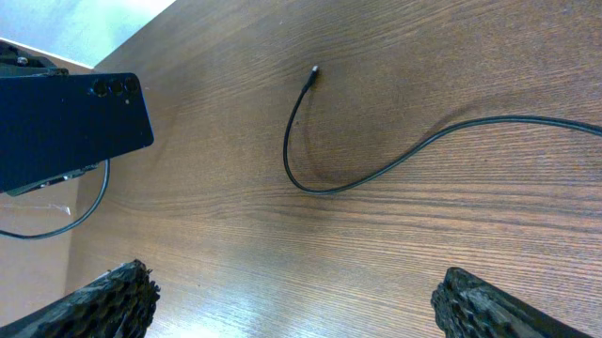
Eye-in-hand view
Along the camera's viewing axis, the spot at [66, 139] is 24.6 centimetres out.
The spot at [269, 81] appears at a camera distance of 39.6 centimetres.
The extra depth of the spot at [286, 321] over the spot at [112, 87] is 4.5 centimetres.
